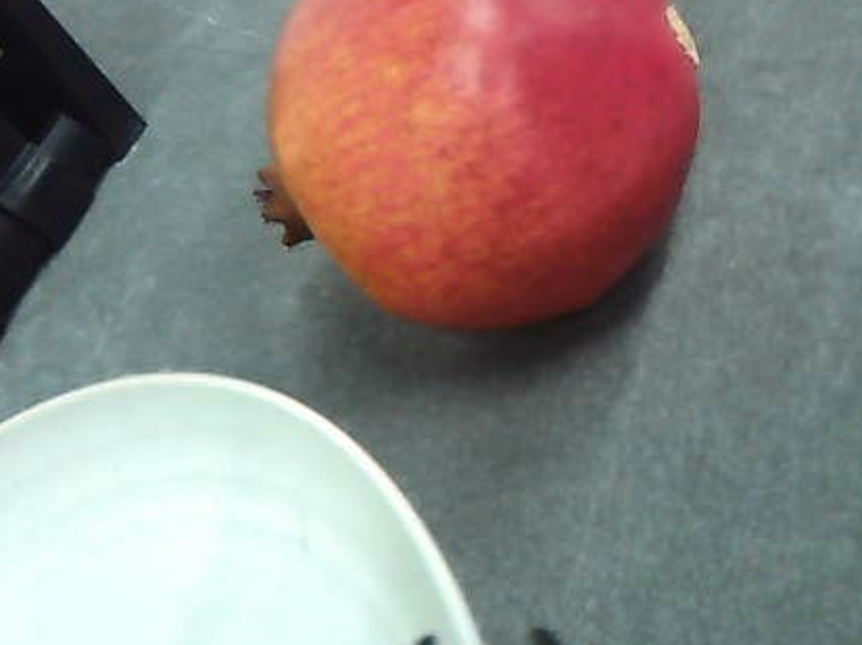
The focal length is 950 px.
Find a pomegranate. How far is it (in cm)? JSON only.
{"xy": [485, 99], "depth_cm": 14.8}
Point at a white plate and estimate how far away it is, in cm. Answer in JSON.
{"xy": [90, 641], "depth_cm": 17.5}
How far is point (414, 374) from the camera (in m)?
0.210
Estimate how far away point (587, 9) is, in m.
0.153
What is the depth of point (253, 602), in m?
0.158
